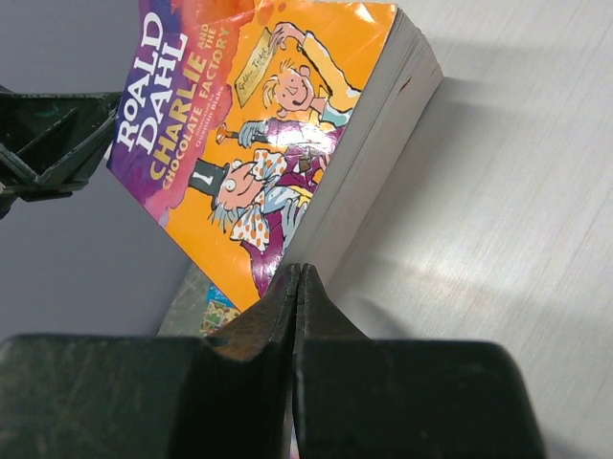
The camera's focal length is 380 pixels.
Operator: Is it the case that the point at column 530, row 178 is closer to the camera than the point at column 107, row 185?
Robot: Yes.
Operator: Quick sanity check: the point at column 87, row 176 more than 20 cm out from the camera?
Robot: Yes.
Operator: For this image, determine the depth of the point at column 533, row 114. Report lengths in cm. No need to be exact.
Robot: 15 cm.
Operator: How far away from the viewer does the point at column 360, row 128 sit? Report lengths in cm. No need to be exact.
Robot: 15 cm.
Operator: Has the point at column 261, row 269 got more than 36 cm of space between it and the camera?
Robot: No.
